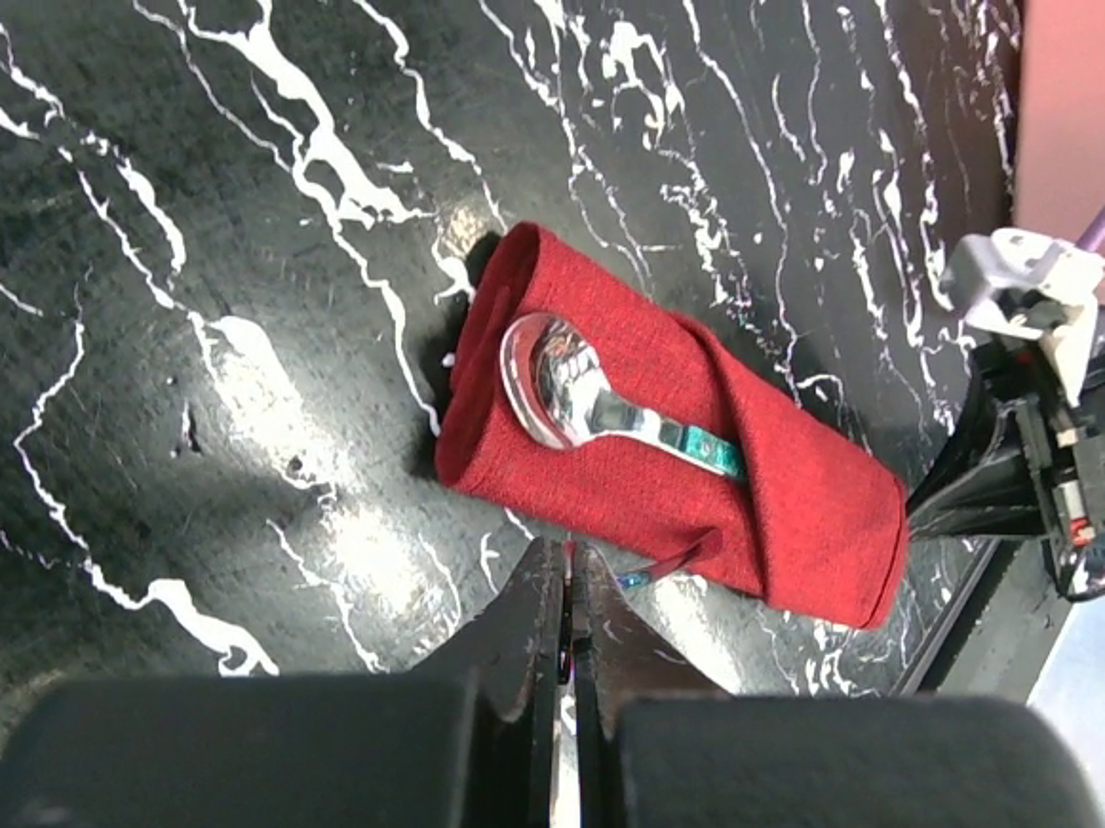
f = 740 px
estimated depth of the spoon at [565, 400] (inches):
9.4
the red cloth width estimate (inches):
3.4
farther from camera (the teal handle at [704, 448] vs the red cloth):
red cloth
